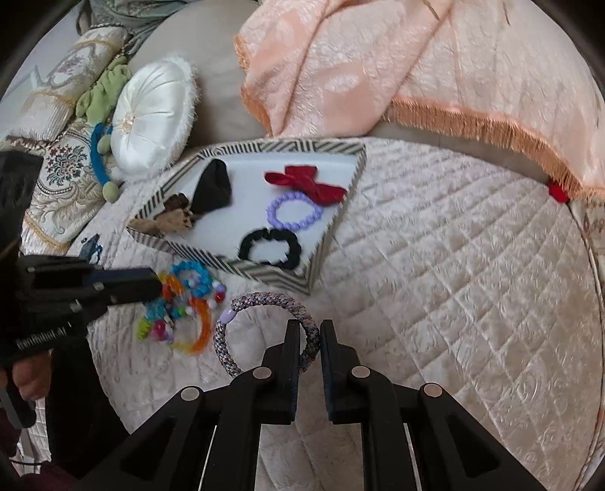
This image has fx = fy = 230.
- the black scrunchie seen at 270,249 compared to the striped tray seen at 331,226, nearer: striped tray
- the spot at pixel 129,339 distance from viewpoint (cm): 21
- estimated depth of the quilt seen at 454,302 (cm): 17
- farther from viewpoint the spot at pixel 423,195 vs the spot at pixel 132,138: spot at pixel 132,138
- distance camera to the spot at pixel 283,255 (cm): 24
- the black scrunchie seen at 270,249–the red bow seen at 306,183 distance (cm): 9
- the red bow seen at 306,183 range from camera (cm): 27
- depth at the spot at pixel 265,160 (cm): 37
